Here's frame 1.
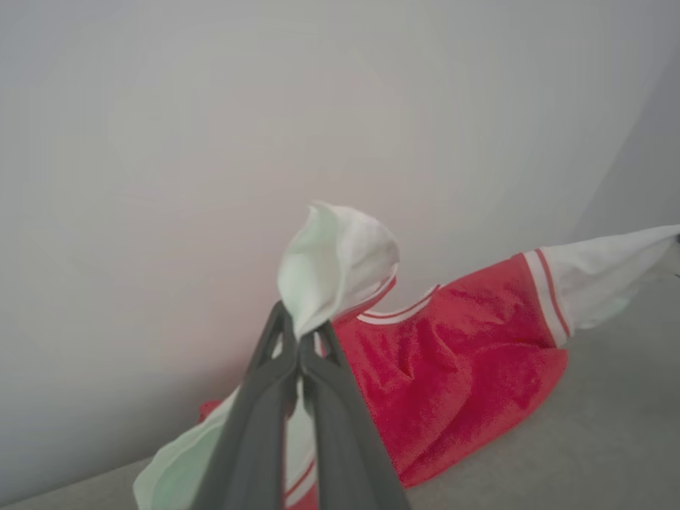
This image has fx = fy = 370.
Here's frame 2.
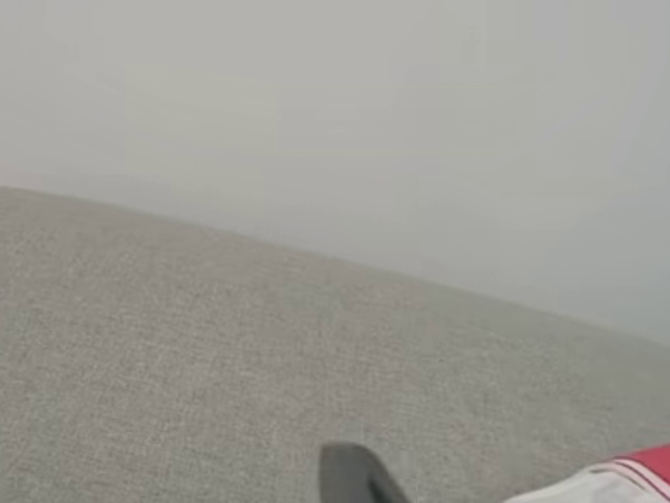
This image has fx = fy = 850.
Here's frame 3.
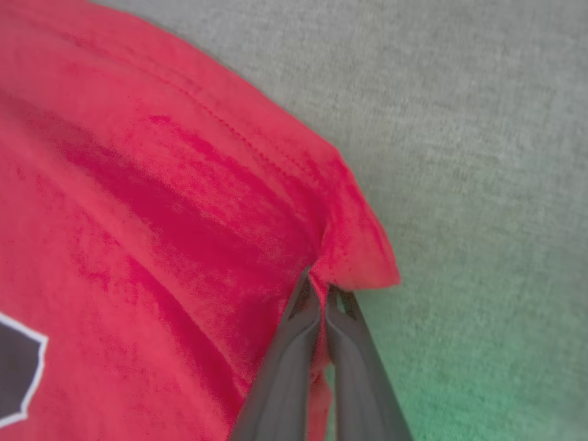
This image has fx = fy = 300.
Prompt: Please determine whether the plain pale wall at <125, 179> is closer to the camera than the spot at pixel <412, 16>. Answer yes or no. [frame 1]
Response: yes

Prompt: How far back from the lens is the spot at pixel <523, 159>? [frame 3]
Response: 82mm

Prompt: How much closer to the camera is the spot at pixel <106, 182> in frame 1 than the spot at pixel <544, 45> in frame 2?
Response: 401mm

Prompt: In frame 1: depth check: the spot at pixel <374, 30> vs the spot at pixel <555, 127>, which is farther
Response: the spot at pixel <555, 127>

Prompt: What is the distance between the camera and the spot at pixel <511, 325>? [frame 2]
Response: 472mm

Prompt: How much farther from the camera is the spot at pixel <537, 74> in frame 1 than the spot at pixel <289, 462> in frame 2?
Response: 50mm

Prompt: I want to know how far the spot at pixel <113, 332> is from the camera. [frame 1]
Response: 270mm

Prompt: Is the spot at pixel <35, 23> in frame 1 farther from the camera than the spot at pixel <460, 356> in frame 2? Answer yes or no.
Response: no

